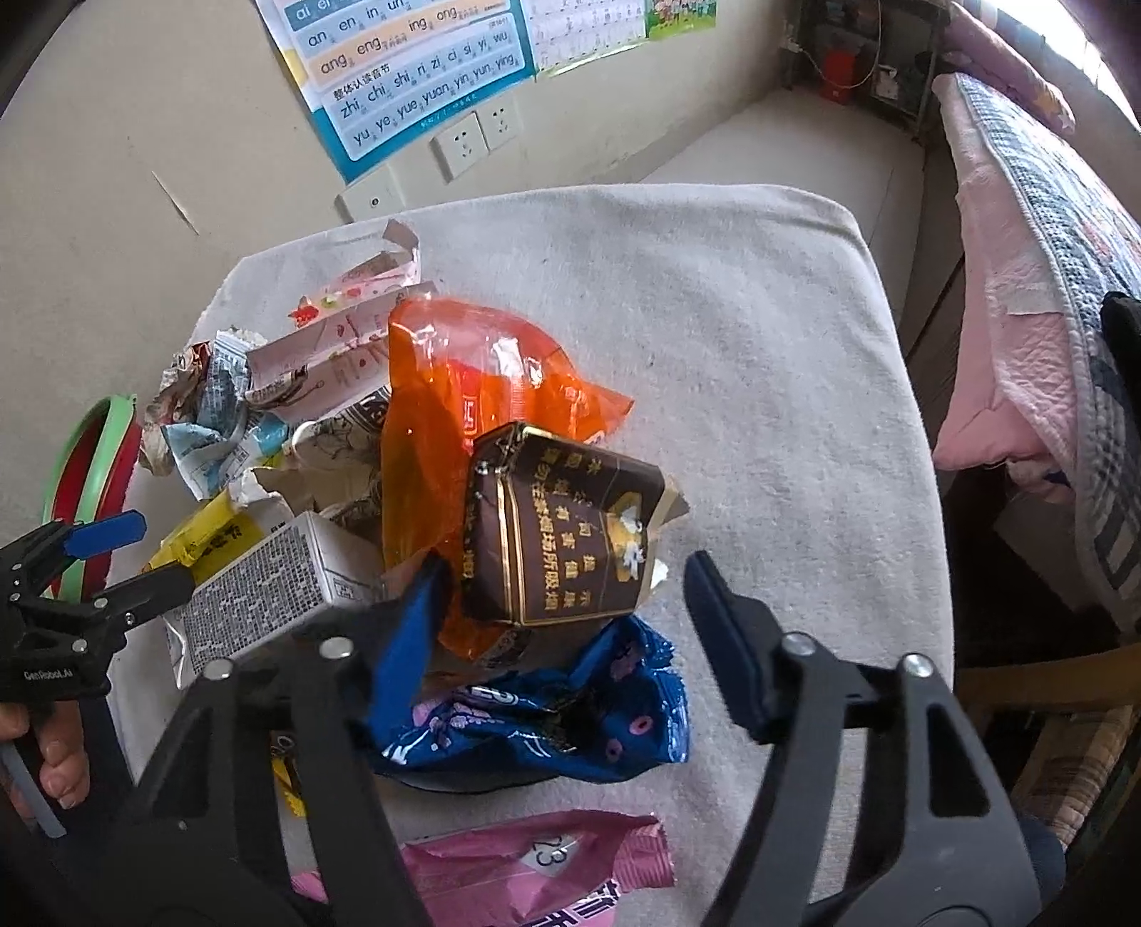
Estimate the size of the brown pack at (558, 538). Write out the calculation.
True size ≈ 4.9 cm
Endpoints: (545, 627), (573, 441)
Size in the image = √((573 − 545)² + (627 − 441)²) = 188 px
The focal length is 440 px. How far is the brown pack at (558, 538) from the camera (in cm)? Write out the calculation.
Distance = focal length × true size ÷ size in the image = 440 × 4.9 ÷ 188 = 11.5 cm
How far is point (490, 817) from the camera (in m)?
0.126
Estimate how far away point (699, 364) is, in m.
0.197
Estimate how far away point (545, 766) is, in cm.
11.0
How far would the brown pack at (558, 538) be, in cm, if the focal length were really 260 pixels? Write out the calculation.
Distance = focal length × true size ÷ size in the image = 260 × 4.9 ÷ 188 = 6.8 cm
